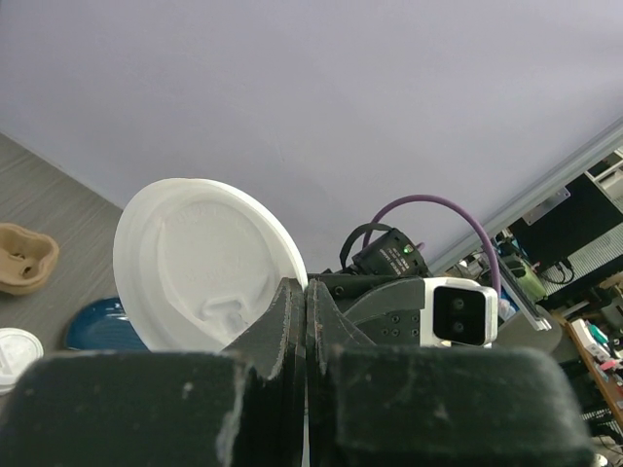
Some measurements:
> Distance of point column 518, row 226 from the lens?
~924 mm.
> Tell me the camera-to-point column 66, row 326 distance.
~627 mm.
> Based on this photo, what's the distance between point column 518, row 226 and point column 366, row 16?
~610 mm.
